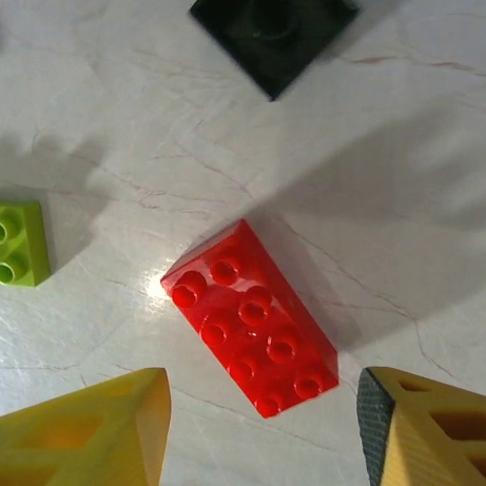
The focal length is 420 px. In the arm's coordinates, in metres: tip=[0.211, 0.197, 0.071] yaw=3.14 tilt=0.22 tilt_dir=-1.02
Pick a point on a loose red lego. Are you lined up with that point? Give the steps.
Loose red lego: at (254, 333)
Spot straight below the gripper: (279, 308)
Gap right in the image ≈ -0.009 m
Gap up in the image ≈ -0.009 m
Image right, in the arm's axes = (cos(yaw), sin(yaw)) = (cos(3.14), sin(3.14)) = (-1.000, 0.002)
Image up, in the arm's axes = (-sin(yaw), cos(yaw)) = (-0.002, -1.000)
Move = gap right * image right + gap up * image up = -0.009 * (-1.000, 0.002) + (-0.009) * (-0.002, -1.000) = (0.009, 0.009) m
New position = tip + move = (0.211, 0.197) + (0.009, 0.009) = (0.220, 0.206) m
Length of the move = sqrt(0.009^2 + 0.009^2) = 0.013 m
Lined up (within 0.02 m)? 0.013 < 0.02, so yes
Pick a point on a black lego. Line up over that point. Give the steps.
Black lego: at (272, 23)
Spot straight below the gripper: (279, 308)
Gap right in the image ≈ -0.001 m
Gap up in the image ≈ 0.082 m
Image right, in the arm's axes = (cos(yaw), sin(yaw)) = (cos(3.14), sin(3.14)) = (-1.000, 0.002)
Image up, in the arm's axes = (-sin(yaw), cos(yaw)) = (-0.002, -1.000)
Move = gap right * image right + gap up * image up = -0.001 * (-1.000, 0.002) + 0.082 * (-0.002, -1.000) = (0.001, -0.082) m
New position = tip + move = (0.211, 0.197) + (0.001, -0.082) = (0.212, 0.115) m
Length of the move = sqrt(0.001^2 + (-0.082)^2) = 0.082 m
Lined up to begin with (within 0.02 m)? 0.082 >= 0.02, so no
